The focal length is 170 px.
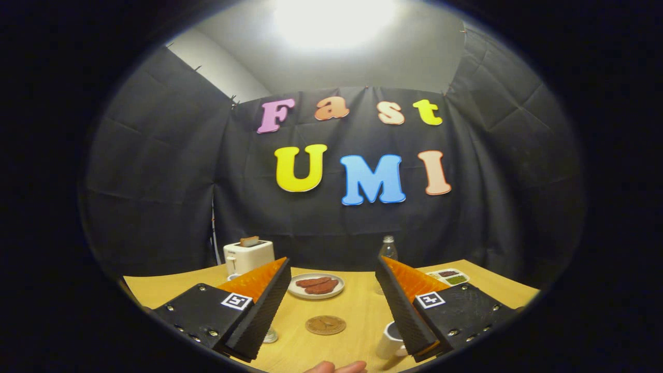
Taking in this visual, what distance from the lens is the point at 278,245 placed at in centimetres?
83.1

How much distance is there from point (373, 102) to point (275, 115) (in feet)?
2.280

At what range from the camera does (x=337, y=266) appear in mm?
787

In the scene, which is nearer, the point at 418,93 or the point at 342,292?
the point at 342,292

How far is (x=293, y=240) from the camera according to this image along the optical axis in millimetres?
834

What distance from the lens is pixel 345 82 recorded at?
4.684ft

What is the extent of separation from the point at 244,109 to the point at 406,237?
1.516m

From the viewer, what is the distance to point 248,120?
1.024 meters

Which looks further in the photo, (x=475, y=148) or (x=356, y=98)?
(x=356, y=98)

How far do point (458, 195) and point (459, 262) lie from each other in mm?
452

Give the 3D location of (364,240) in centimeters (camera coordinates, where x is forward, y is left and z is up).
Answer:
(80.6, -13.9, -26.7)

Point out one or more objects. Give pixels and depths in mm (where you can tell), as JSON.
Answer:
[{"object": "clear bottle", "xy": [388, 249]}, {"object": "wooden table", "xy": [357, 305], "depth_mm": 342}, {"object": "divided tray", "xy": [449, 276], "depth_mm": 410}, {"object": "round brown coaster", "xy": [325, 325]}, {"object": "white cup", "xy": [390, 340]}, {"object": "white toaster", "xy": [248, 255], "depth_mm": 452}]

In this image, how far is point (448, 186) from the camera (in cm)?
80.9

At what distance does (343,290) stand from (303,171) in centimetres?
70.6

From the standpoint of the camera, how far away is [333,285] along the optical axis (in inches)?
17.85

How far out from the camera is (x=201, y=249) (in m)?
0.704

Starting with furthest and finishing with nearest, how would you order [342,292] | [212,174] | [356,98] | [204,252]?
[356,98], [212,174], [204,252], [342,292]

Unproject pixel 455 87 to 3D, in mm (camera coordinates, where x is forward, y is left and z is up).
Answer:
(823, -953, 971)
